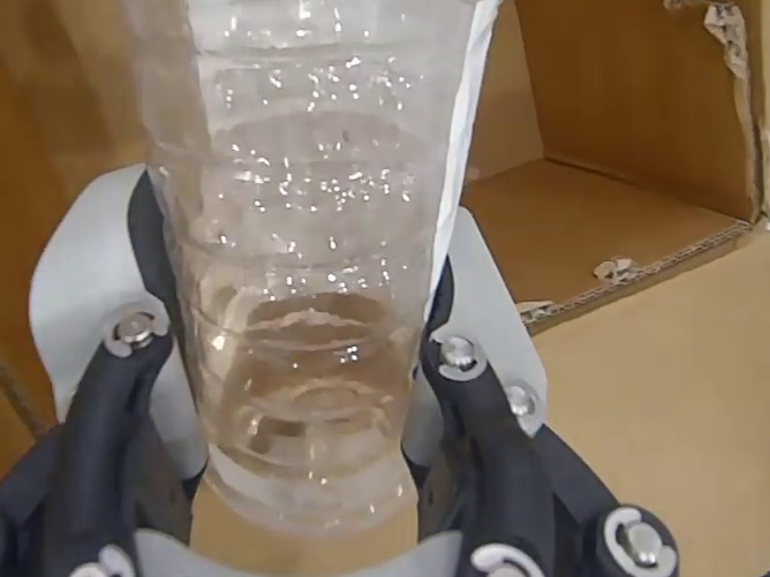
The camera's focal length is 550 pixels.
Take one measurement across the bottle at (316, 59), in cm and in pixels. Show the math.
Actual size ≈ 5.6 cm
Edges: (136, 93), (490, 28)
Size in pixels = sqrt((490 - 136)^2 + (93 - 28)^2) = 360 px
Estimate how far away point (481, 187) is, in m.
0.352
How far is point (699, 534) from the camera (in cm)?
20.8
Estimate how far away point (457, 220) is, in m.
0.121
